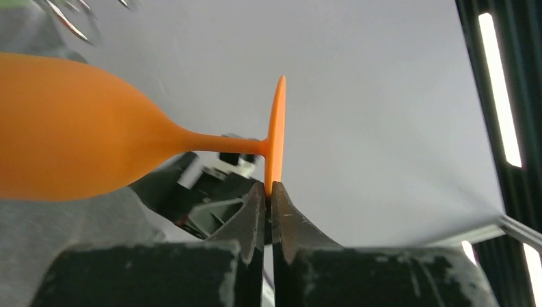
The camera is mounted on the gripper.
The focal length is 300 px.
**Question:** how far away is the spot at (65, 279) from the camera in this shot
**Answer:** About 0.032 m from the camera.

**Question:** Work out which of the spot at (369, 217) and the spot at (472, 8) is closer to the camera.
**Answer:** Closer: the spot at (369, 217)

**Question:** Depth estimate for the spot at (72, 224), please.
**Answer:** Approximately 0.553 m.

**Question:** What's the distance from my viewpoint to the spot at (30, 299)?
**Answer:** I'd say 0.437 m.

